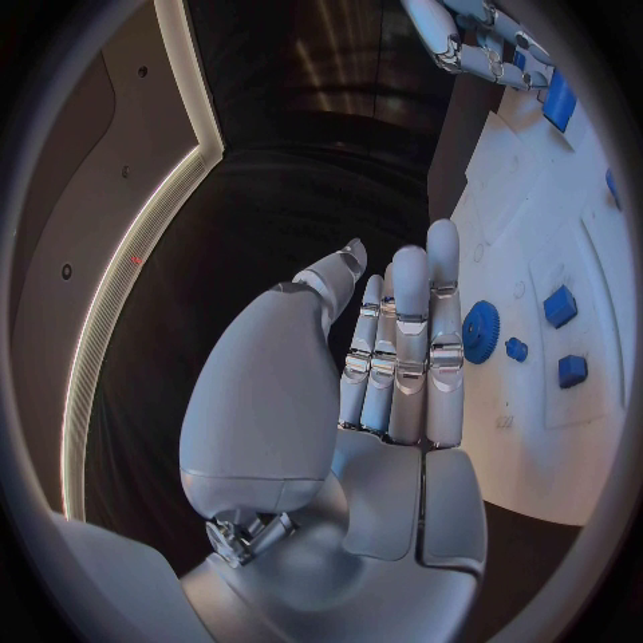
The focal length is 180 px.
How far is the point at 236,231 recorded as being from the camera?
34.15 inches

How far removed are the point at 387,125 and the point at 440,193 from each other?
69.5 centimetres

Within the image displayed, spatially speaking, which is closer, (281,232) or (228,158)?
(281,232)

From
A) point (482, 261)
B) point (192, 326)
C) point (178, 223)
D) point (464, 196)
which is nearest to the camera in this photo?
point (482, 261)

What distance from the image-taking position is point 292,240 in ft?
2.67

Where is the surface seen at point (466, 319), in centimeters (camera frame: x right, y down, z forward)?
(17.9, -0.1, 18.3)

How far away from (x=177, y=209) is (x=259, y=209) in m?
0.77

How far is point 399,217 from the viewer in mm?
826

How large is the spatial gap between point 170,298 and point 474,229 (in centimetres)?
122.5

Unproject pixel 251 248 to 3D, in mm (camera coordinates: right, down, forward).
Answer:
(-357, -285, 821)

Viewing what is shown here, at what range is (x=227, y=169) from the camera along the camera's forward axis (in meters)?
1.09

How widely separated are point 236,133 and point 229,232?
910 mm

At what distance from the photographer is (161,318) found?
0.75 m

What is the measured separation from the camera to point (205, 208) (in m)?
0.97

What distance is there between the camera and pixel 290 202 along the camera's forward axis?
0.90m

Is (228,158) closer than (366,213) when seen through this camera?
No

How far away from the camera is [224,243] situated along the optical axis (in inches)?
33.53

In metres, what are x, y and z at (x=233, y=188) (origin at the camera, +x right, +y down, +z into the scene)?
(-0.601, -0.709, 0.995)

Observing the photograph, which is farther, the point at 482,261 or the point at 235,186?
the point at 235,186

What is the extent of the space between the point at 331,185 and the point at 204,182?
1.03 metres

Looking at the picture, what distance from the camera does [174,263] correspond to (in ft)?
2.79

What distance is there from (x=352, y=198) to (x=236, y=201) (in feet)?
2.30

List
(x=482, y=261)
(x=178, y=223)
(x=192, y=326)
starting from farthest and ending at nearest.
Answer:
(x=178, y=223)
(x=192, y=326)
(x=482, y=261)
